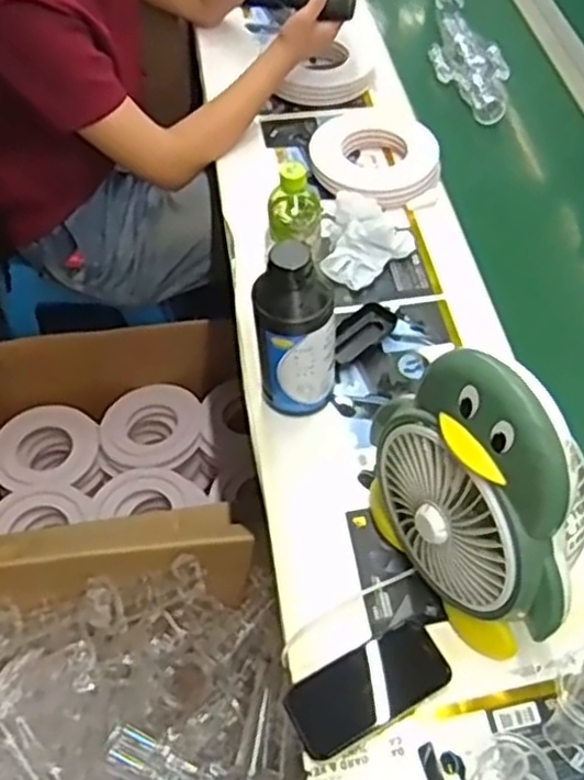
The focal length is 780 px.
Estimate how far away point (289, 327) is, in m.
0.835
